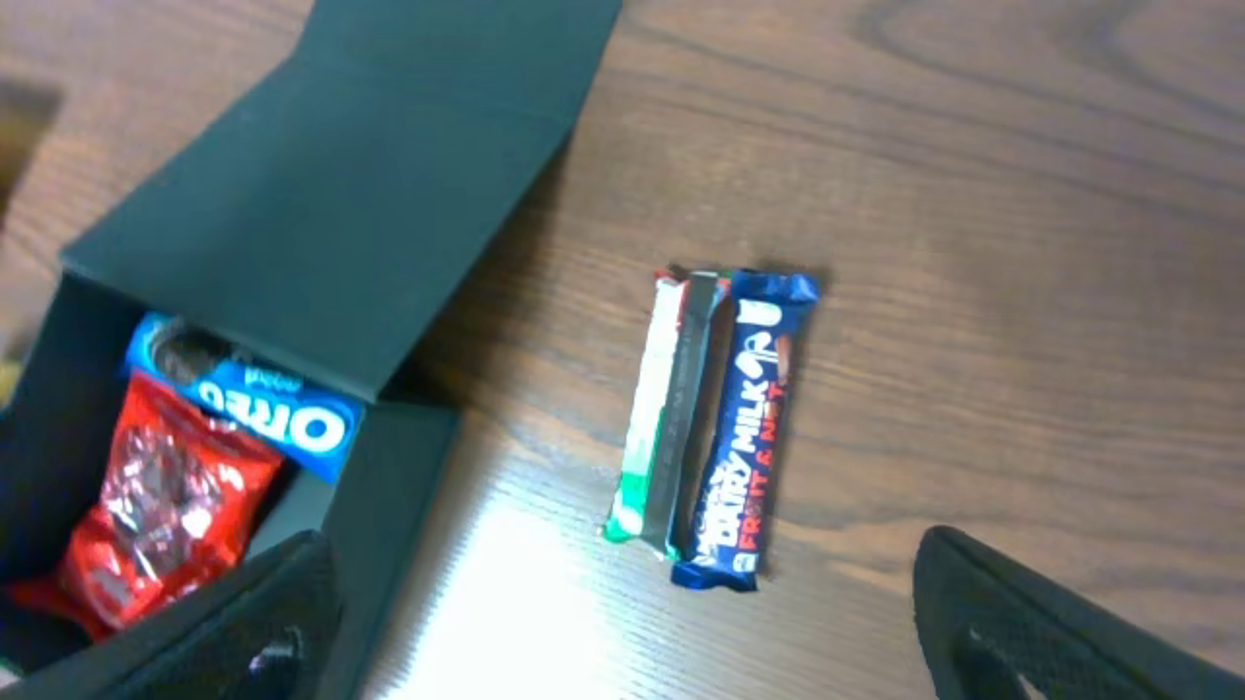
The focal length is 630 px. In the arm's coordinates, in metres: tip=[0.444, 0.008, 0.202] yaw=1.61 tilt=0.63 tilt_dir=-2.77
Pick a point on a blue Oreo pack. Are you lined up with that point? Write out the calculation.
Blue Oreo pack: pixel (296, 415)
Going straight down, the gripper lands at: (719, 496)
Offset right in the picture ≈ -0.205 m
Offset up in the picture ≈ 0.036 m
Picture right, in the arm's axes = (cos(yaw), sin(yaw)) = (cos(1.61), sin(1.61)) = (-0.039, 0.999)
Picture up, in the arm's axes = (-sin(yaw), cos(yaw)) = (-0.999, -0.039)
Move = offset right × picture right + offset up × picture up = -0.205 × (-0.039, 0.999) + 0.036 × (-0.999, -0.039) = (-0.028, -0.206) m
Target = tip + move = (0.444, 0.008) + (-0.028, -0.206) = (0.416, -0.198) m
Distance to move = √((-0.028)² + (-0.206)²) = 0.208 m
Lined up (within 0.02 m)? 0.208 ≥ 0.02, so no
